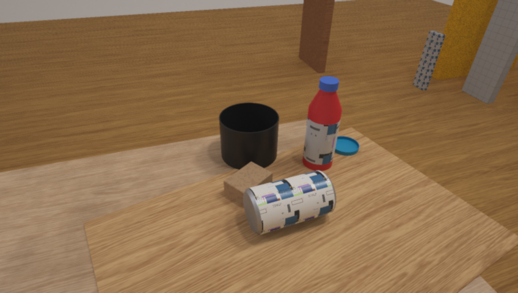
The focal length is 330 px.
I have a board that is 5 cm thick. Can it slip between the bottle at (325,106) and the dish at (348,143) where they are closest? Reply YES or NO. NO
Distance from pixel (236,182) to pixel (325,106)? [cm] 19
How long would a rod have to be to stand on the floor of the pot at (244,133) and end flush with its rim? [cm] 8
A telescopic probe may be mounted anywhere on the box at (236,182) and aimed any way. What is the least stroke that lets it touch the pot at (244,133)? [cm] 1
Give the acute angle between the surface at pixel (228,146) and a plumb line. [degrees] 0
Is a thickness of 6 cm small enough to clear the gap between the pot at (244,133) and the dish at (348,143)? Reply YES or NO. YES
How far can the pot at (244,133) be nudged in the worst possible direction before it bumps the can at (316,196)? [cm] 9
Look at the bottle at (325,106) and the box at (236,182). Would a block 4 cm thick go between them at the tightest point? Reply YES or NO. YES
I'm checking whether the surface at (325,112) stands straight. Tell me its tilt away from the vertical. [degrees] 24
